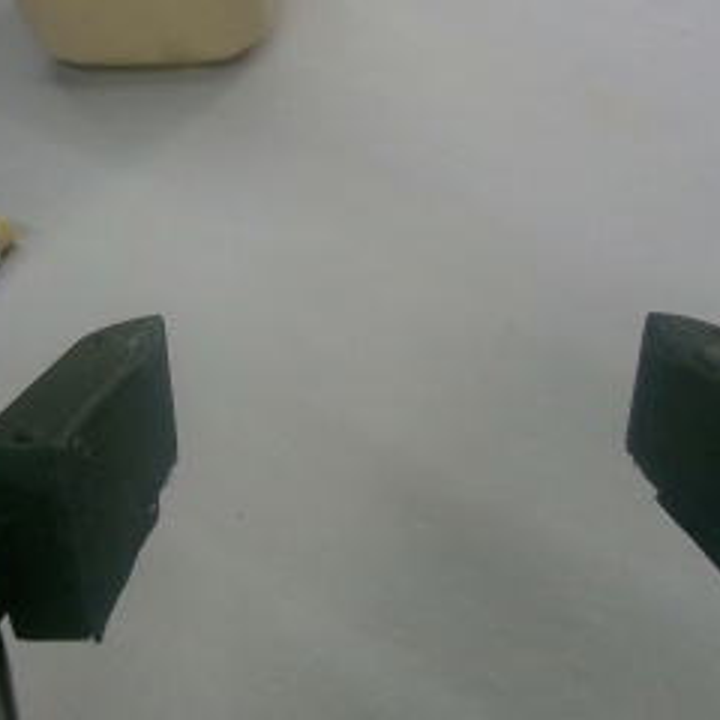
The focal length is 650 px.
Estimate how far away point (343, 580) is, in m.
0.138
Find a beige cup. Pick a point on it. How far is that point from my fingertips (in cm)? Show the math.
Where the fingertips would meet: pixel (407, 397), depth ≈ 11.2 cm
Beige cup: pixel (124, 34), depth ≈ 20.8 cm
Ahead = object depth − fingertip depth = 20.8 − 11.2 = 9.6 cm
Right of the fingertips ≈ -8.3 cm
Down from the fingertips ≈ -11.1 cm
Straight-line distance = √(ahead² + right² + down²) = √(9.6² + (-8.3)² + (-11.1)²) = 16.9 cm
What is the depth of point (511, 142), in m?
0.205
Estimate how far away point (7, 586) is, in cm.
6.8
